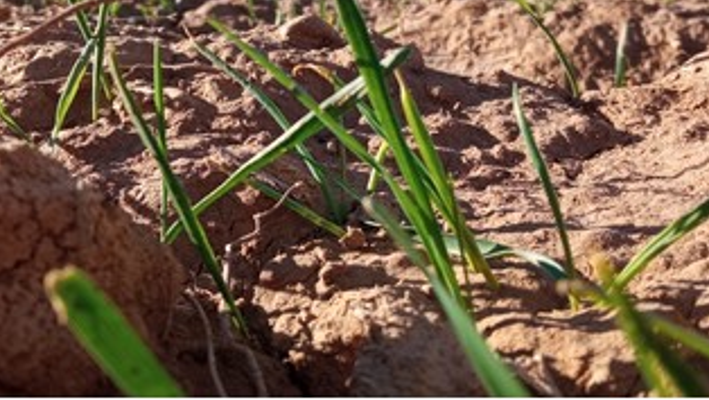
Question: In the real world, how long is the young seedling located at <545, 181>? No need to be exact. Don't use digits.
Answer: eight centimetres

Question: i need the depth for the green grass blade located at <389, 127>
No need to be exact. Don't use digits.
Answer: fifty-five centimetres

Question: Give the depth of the young seedling located at <545, 181> relative to the camera. No need to be exact. Don't use digits.
Answer: fifty-seven centimetres

